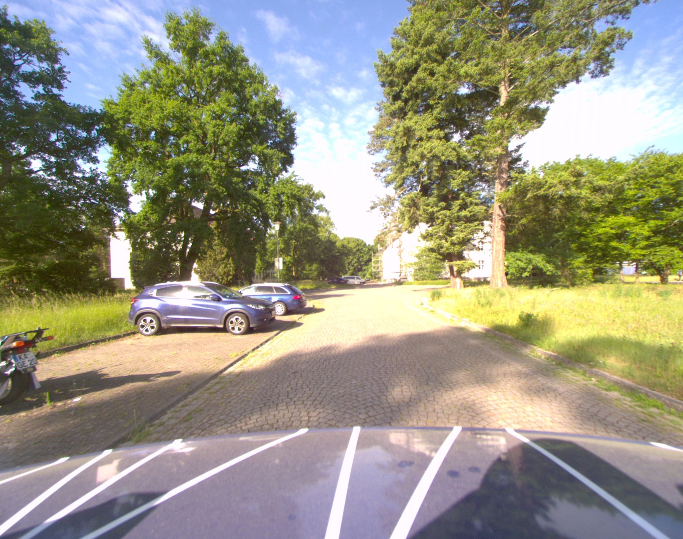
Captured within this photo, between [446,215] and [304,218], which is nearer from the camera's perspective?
[446,215]

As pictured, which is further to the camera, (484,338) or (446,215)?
(446,215)

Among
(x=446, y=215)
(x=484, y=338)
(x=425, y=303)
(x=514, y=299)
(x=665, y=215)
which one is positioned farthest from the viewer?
(x=665, y=215)

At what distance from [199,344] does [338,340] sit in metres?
3.83

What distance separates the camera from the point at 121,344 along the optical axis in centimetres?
871

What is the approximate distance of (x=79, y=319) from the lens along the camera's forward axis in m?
9.32

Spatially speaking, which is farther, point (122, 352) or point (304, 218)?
point (304, 218)

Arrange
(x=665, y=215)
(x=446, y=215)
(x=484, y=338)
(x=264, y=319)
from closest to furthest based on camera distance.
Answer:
1. (x=484, y=338)
2. (x=264, y=319)
3. (x=446, y=215)
4. (x=665, y=215)

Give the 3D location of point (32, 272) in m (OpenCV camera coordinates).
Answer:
(-26.03, 0.33, 26.84)

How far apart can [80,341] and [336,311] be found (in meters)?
9.66

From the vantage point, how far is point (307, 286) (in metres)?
44.5

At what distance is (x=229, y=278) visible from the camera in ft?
159

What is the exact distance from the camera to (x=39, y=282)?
25.6 metres

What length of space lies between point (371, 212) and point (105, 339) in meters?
20.6

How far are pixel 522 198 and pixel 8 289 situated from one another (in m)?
40.5

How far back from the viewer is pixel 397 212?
2502 cm

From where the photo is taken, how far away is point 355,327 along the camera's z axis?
981 cm

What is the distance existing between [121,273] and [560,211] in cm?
6807

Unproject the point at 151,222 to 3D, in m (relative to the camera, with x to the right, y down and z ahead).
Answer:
(-18.23, -4.49, 30.15)

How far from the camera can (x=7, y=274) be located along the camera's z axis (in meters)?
26.2

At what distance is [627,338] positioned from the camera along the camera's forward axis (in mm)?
5880

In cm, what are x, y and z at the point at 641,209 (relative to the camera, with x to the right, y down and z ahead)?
(2502, -495, 2351)

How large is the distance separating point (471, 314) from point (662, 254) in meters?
28.2
